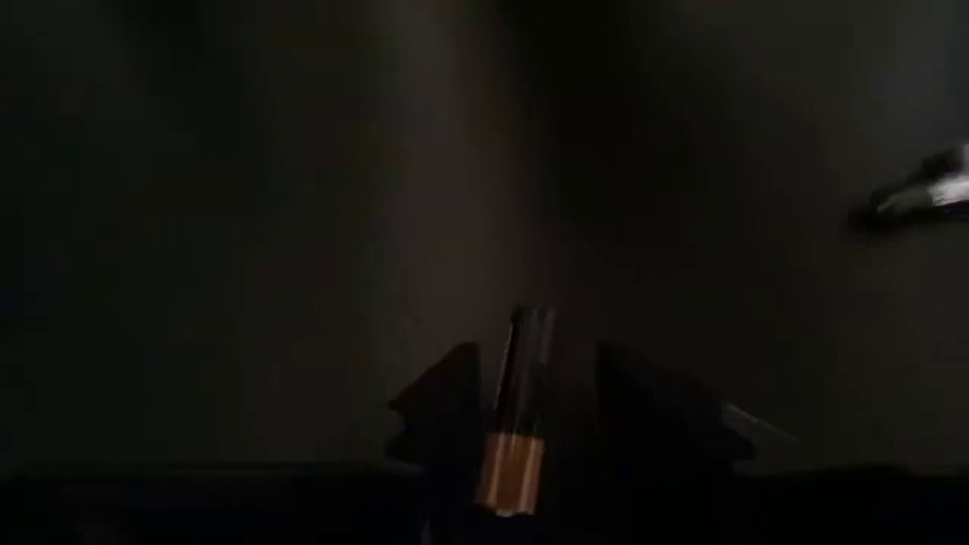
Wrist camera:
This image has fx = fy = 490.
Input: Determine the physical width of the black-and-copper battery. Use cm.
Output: 1.1 centimetres
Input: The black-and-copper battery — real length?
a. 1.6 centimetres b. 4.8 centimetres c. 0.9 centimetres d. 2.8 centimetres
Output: b
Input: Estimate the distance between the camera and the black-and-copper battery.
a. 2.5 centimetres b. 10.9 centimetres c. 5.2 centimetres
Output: b
